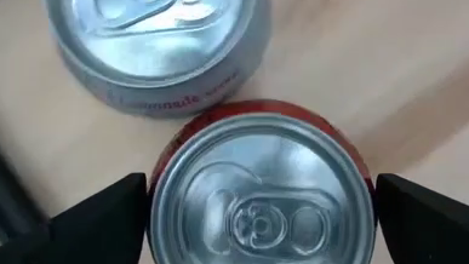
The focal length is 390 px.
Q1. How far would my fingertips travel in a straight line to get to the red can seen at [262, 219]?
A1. 16 millimeters

